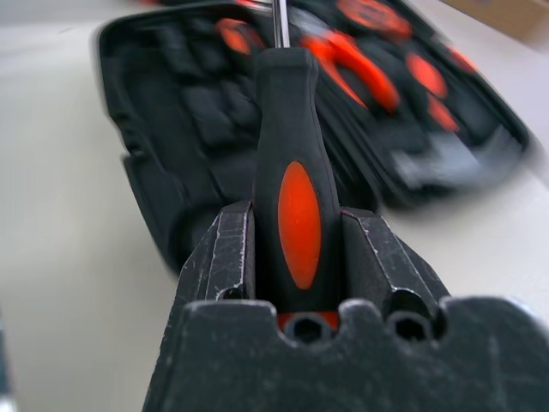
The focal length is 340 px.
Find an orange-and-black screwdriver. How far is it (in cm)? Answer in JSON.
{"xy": [290, 191], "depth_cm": 8.6}
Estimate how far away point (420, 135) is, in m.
0.260
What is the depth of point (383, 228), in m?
0.076
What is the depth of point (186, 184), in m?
0.224
